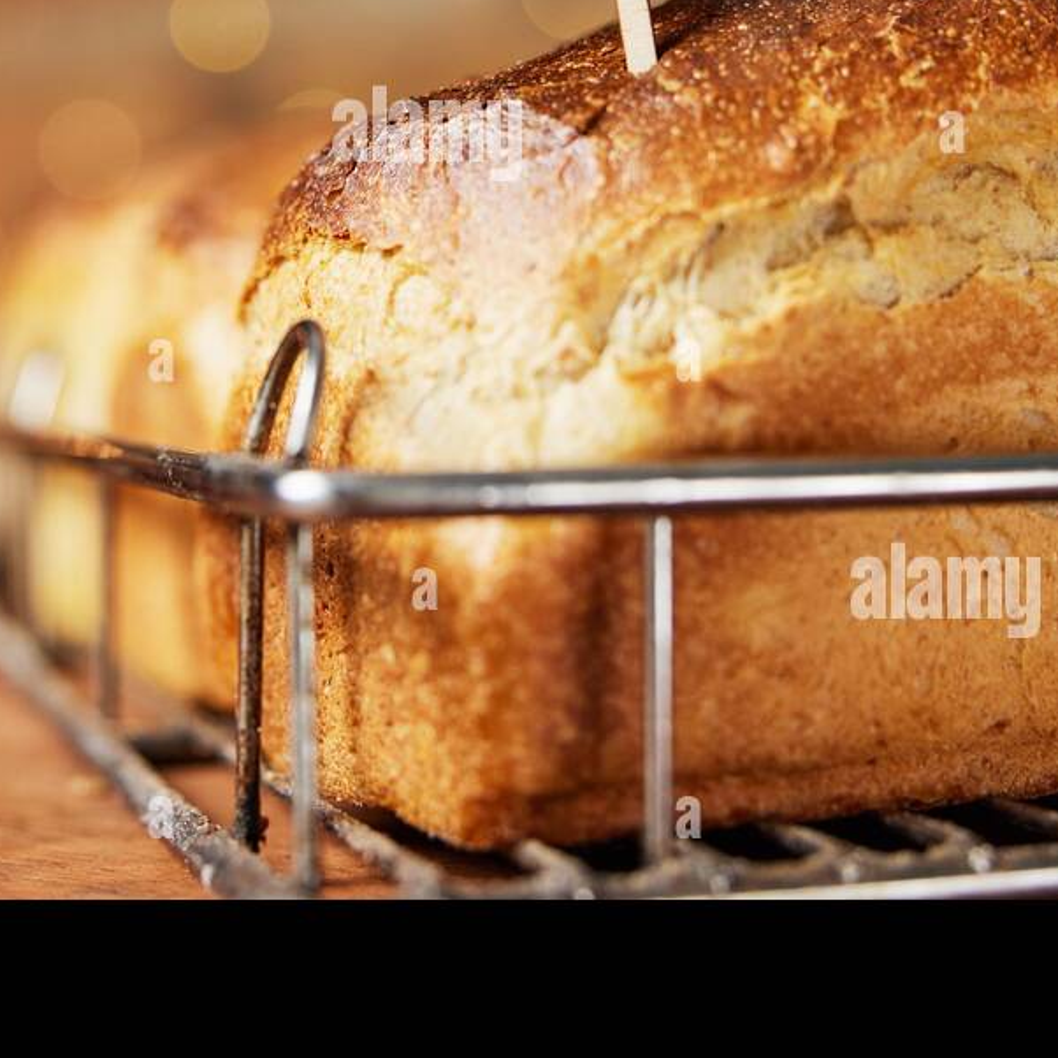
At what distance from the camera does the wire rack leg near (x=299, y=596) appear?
about 36.8 centimetres
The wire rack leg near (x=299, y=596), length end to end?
about 7.9 centimetres
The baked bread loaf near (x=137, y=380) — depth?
about 57.9 centimetres
